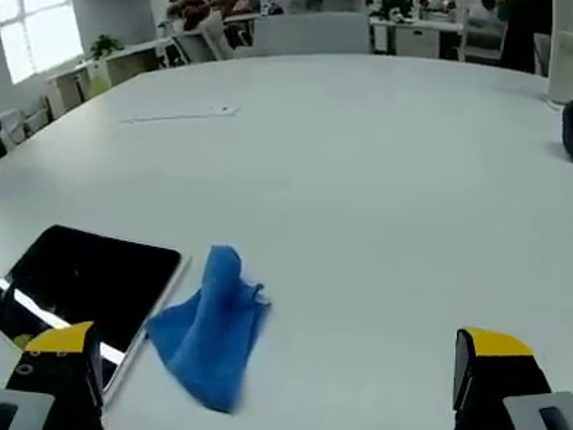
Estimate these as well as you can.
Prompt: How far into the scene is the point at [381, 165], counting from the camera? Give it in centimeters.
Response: 37.5 cm

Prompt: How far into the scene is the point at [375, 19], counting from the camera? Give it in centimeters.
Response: 237.3 cm

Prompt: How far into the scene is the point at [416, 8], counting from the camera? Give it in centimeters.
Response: 239.9 cm

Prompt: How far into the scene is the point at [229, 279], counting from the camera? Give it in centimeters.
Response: 21.5 cm

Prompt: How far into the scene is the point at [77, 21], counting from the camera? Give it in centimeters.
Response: 347.4 cm

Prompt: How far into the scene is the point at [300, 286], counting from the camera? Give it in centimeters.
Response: 24.0 cm

